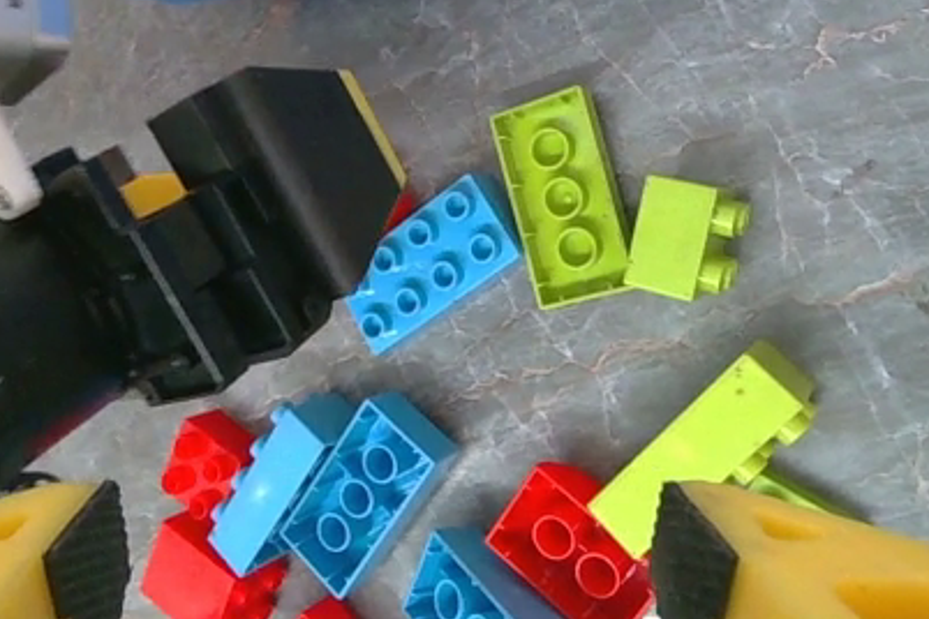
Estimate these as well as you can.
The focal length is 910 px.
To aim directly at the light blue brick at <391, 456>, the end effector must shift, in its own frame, down.
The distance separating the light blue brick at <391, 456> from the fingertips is 21.5cm.
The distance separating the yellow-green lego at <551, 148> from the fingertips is 20.6cm.
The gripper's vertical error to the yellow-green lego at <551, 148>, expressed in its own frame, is 4.4cm down.
